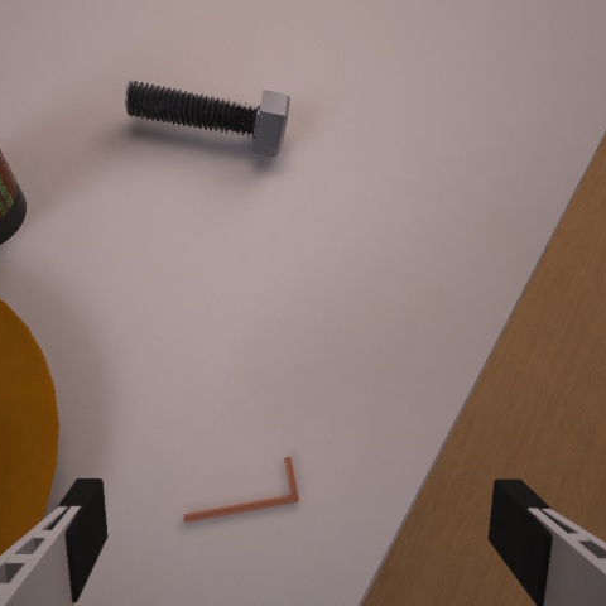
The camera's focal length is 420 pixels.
To line up on the bolt, the camera view shows the gripper should go up.
The gap between the jaw tips and the hex key is about 7 centimetres.
In the left-right direction, the bolt is displaced from the claw by 4 centimetres left.
Relative to my fingers, the point at 308,600 is on my right.
